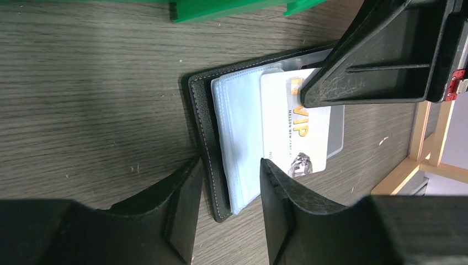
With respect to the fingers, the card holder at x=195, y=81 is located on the left.
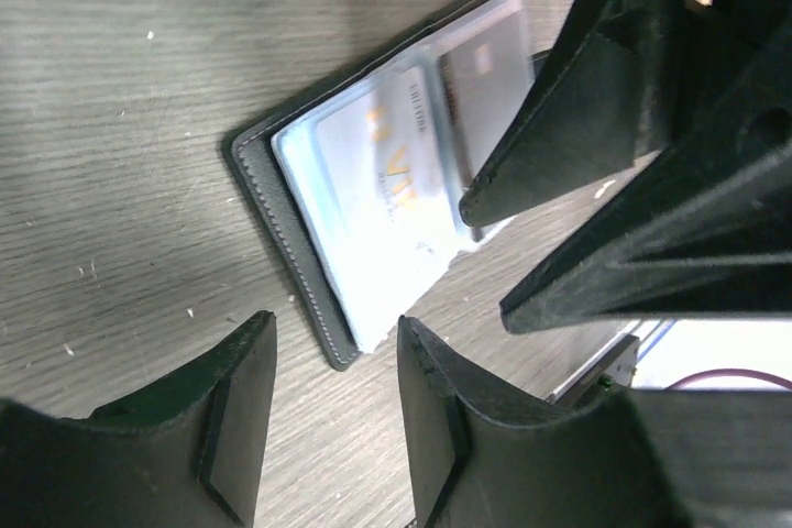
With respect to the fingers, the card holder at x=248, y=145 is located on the left.
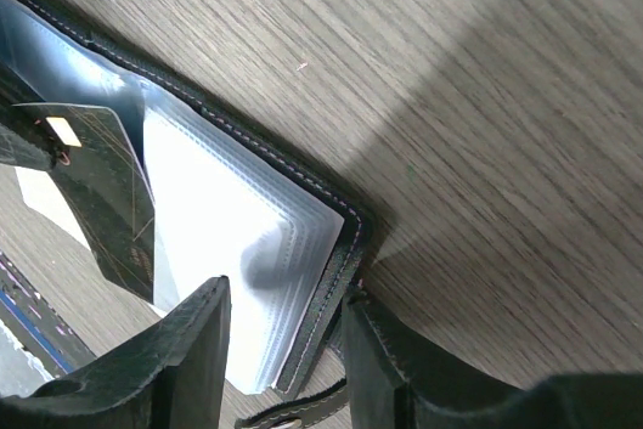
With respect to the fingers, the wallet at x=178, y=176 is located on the left.
